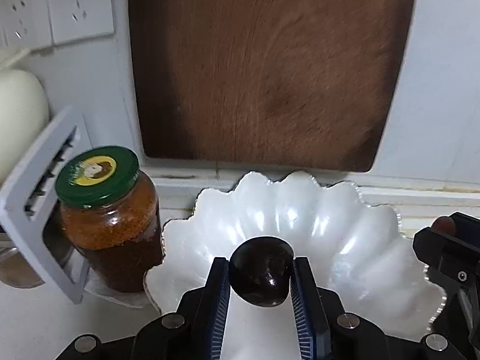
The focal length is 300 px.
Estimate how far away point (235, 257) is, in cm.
11.8
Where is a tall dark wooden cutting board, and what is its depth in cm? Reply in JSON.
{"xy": [273, 18], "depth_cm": 23.0}
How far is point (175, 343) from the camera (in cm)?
7.2
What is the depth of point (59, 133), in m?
0.253
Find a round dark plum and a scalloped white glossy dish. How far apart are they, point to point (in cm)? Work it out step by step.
Round dark plum: pixel (261, 277), depth ~ 11.1 cm
Scalloped white glossy dish: pixel (359, 244), depth ~ 34.3 cm
Difference across the image ~ 12.6 cm
Depth difference = 34.3 - 11.1 = 23.2 cm
Total distance = sqrt(difference across the image**2 + depth difference**2) = sqrt(12.6**2 + 23.2**2) = 26.4 cm
